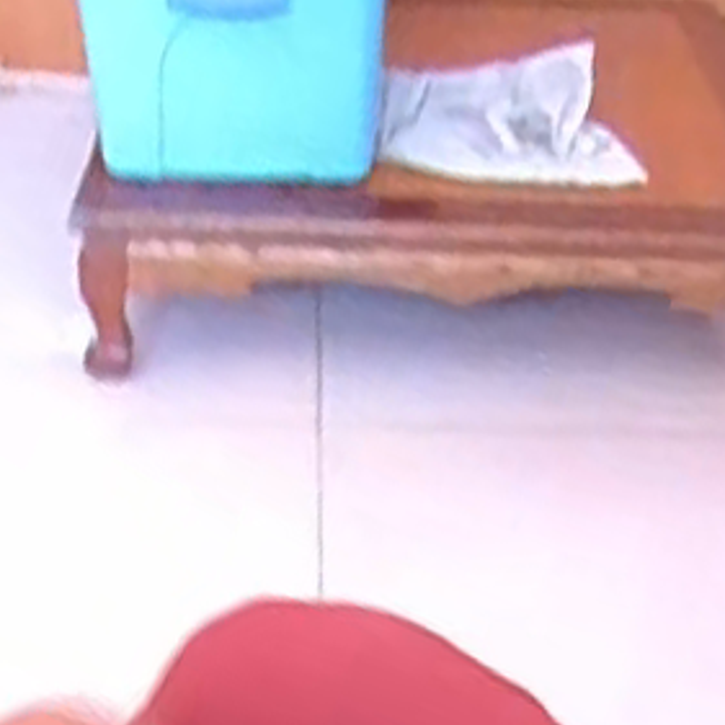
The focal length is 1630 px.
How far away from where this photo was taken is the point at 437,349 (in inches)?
57.89

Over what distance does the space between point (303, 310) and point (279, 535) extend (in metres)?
0.208

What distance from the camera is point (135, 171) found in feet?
4.954

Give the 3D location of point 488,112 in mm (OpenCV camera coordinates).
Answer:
(123, -242, 1610)

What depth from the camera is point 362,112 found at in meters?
1.488

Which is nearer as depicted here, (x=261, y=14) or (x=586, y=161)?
(x=261, y=14)

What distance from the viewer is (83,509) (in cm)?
151.0

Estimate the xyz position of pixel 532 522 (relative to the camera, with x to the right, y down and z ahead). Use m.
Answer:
(0.160, 0.150, 1.518)

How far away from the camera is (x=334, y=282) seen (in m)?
1.471

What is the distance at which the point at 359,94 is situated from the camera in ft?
4.845

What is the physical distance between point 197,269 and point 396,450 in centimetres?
24.2

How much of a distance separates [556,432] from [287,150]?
1.158ft

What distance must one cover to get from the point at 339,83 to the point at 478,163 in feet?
0.585

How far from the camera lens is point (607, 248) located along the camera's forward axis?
4.812 feet

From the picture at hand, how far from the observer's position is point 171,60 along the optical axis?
143.4 cm

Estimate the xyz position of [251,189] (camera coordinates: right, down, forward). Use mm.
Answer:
(-101, -156, 1501)

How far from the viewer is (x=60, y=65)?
220.4 centimetres

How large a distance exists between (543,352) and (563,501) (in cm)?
14.5

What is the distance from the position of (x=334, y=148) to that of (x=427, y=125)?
0.467ft

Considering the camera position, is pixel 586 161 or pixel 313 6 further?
pixel 586 161
